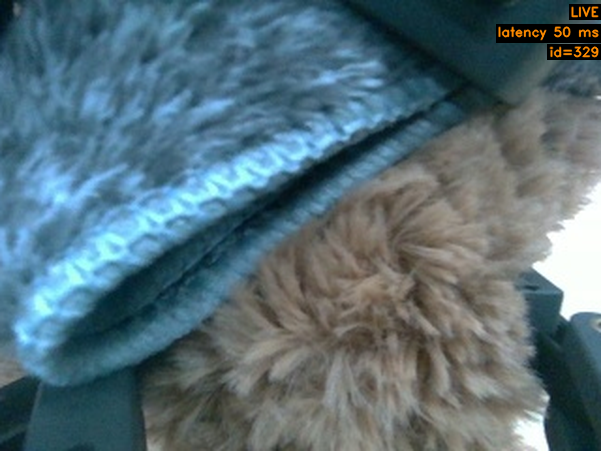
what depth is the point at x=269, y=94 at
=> 7.0 cm.
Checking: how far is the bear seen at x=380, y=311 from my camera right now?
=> 6.7 cm.
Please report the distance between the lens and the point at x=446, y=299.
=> 6.7 cm.
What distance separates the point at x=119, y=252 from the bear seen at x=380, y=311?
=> 4.1 cm.
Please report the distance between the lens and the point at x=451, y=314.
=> 6.7 cm.
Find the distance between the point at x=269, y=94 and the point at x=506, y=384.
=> 6.2 cm.
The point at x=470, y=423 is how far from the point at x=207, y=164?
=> 6.0 cm.
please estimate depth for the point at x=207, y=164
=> 6.7 cm.
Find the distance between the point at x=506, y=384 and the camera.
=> 6.8 cm.
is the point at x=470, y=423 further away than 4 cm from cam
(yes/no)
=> Yes.
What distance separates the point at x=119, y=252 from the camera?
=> 5.5 cm.
